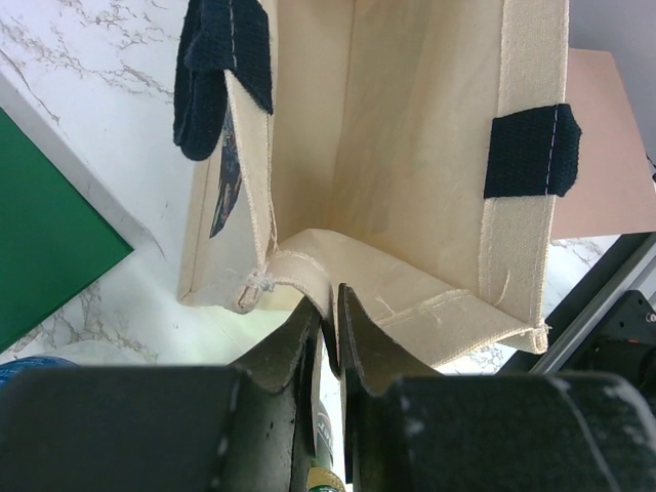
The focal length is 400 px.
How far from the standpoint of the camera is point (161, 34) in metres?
0.364

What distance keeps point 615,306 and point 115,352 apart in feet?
1.700

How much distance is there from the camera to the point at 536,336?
145 millimetres

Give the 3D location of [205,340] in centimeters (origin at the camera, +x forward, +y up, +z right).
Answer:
(34.0, -7.9, -10.9)

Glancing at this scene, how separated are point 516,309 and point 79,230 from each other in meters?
0.283

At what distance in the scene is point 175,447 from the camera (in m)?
0.031

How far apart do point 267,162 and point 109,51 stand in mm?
321

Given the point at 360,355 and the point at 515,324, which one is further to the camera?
the point at 515,324

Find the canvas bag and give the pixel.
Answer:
(410, 154)

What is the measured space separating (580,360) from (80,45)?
58.0cm

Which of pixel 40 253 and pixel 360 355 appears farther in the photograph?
pixel 40 253

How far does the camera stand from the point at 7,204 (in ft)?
0.889

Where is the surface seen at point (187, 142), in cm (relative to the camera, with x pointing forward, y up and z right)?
(13.4, 3.5, -4.9)

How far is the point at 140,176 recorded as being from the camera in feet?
1.126

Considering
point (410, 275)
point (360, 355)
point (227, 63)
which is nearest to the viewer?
point (360, 355)

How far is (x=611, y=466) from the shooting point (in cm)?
3.0

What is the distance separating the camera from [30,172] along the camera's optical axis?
27.9cm

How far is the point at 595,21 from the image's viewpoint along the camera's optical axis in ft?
1.674
